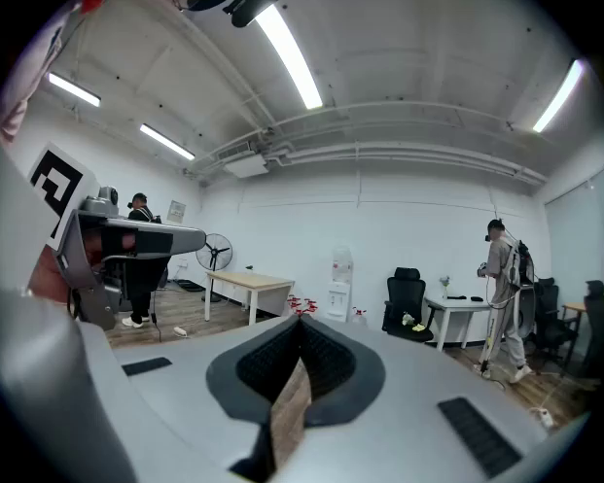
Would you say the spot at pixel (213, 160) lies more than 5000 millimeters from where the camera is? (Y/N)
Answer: N.
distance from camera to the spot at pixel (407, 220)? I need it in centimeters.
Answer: Close to 188.7 centimeters.
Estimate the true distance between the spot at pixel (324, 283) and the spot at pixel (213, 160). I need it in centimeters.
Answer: Roughly 357.4 centimeters in a straight line.
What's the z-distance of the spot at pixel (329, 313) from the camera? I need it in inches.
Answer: It's roughly 71.1 inches from the lens.
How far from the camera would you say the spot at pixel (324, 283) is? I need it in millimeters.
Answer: 2176 millimeters from the camera.
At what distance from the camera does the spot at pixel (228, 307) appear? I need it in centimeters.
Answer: I'd say 249.9 centimeters.
